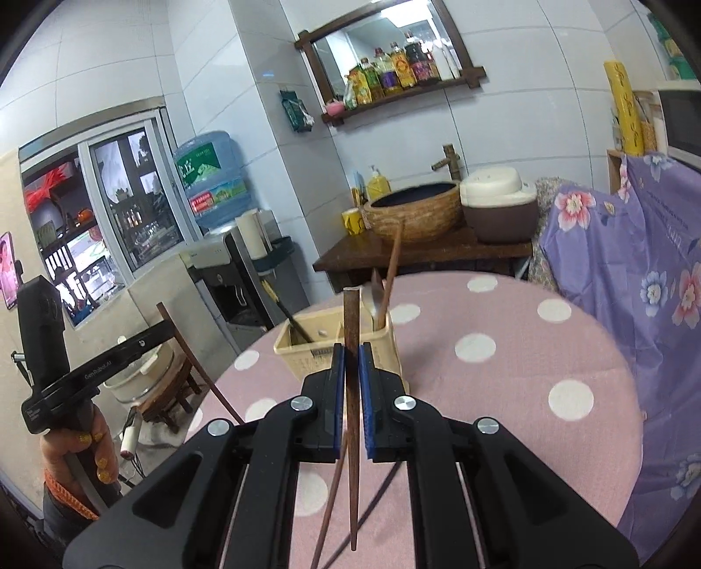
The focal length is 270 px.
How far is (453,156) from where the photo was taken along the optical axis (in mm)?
950

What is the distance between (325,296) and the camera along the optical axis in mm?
1224

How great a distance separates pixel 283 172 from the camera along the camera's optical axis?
0.97m

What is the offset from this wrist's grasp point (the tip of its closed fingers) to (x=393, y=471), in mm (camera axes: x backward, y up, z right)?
(-137, -194, 50)

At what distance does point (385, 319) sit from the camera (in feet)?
0.99

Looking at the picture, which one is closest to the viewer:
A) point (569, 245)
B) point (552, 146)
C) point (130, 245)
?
point (569, 245)

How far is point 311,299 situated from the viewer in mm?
1282

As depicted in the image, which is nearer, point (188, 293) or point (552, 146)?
point (552, 146)

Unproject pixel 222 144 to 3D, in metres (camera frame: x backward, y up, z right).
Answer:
(-0.889, 0.552, -0.514)

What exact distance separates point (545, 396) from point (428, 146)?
1082 millimetres

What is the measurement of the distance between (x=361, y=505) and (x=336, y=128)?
1394mm

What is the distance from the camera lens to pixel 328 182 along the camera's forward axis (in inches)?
46.48

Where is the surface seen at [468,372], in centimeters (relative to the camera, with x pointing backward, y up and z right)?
(-36.9, -13.8, 17.9)

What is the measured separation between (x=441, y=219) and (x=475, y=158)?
0.43m

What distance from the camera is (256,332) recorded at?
1.11m

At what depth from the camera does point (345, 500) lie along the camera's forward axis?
0.810ft

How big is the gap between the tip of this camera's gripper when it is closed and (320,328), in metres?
0.25

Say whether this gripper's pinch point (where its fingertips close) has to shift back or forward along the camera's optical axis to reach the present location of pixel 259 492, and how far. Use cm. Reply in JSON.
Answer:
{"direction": "back", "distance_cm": 8.9}

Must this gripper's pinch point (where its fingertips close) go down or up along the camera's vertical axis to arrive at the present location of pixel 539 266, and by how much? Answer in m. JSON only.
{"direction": "up", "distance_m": 0.082}

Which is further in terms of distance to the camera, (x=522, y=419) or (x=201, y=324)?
(x=201, y=324)

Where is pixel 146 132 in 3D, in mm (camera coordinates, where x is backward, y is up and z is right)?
(-855, 717, -981)

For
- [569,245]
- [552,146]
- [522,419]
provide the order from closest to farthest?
[522,419] < [569,245] < [552,146]

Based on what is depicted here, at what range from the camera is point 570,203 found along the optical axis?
1.775 feet

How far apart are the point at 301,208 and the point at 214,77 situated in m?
0.79

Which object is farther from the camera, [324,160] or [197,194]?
[324,160]

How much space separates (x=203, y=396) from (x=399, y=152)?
123.5cm

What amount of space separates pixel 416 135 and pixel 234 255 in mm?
912
